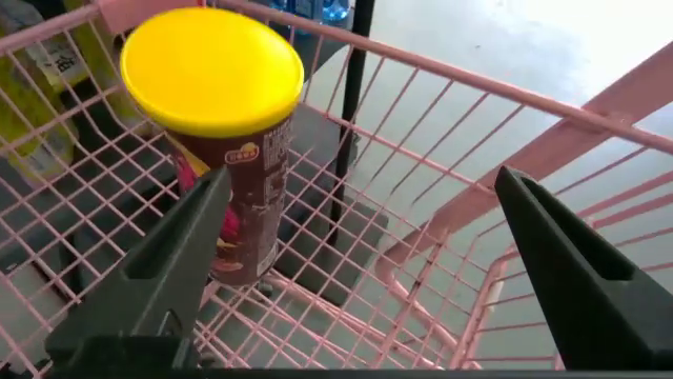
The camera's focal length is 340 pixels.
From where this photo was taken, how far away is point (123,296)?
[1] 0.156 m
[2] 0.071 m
[2]
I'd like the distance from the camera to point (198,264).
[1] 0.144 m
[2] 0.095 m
[2]
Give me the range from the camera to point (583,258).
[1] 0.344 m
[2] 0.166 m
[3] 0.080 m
[3]
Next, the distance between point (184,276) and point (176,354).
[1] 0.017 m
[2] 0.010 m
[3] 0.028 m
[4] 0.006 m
[3]
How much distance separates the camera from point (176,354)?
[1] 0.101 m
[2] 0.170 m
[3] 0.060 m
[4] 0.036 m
[3]
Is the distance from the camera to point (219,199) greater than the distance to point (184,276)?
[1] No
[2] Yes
[2]
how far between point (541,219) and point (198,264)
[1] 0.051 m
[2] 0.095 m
[2]
